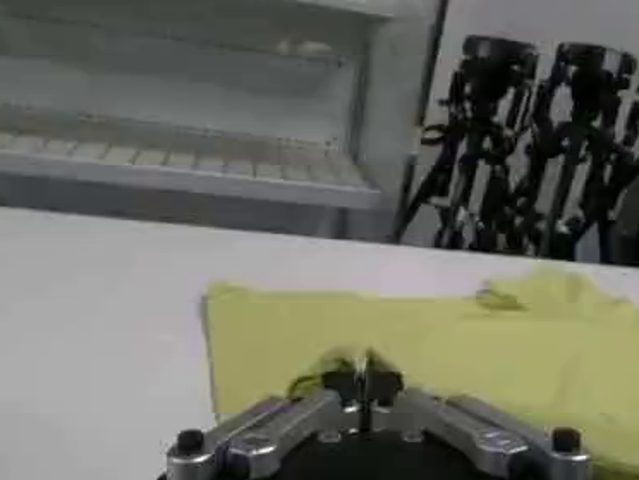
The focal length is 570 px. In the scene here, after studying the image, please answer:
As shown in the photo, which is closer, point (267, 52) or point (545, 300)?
point (545, 300)

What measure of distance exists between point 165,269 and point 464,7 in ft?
4.527

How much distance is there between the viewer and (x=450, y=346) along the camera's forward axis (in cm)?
45.1

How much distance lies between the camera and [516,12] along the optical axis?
1623mm

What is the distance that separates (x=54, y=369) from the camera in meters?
0.359

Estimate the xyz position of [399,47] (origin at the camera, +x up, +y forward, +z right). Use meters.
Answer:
(0.375, 1.103, 0.156)

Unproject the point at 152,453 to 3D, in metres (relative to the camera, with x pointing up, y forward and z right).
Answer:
(-0.114, 0.304, -0.090)

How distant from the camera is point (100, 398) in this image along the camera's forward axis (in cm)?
33.9

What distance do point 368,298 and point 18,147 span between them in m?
0.812

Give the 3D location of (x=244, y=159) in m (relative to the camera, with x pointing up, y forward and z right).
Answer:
(0.171, 1.205, -0.158)

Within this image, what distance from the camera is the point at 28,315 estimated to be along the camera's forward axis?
1.348 ft

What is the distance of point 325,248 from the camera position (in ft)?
2.048

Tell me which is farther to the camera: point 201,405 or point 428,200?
point 428,200

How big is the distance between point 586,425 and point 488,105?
97.2 cm

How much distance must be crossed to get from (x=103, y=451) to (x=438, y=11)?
854 mm

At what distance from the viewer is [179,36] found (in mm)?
1308

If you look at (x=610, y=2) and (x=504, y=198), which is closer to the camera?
(x=504, y=198)

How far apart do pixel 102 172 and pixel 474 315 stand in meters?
0.755

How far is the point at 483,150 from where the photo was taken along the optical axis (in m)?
1.213

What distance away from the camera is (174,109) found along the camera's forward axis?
136.0 centimetres

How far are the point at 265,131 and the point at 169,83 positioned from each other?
9.93 inches

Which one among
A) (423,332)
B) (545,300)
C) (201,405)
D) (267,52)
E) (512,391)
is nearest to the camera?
(201,405)

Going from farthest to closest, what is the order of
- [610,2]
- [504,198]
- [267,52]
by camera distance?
[610,2] → [267,52] → [504,198]
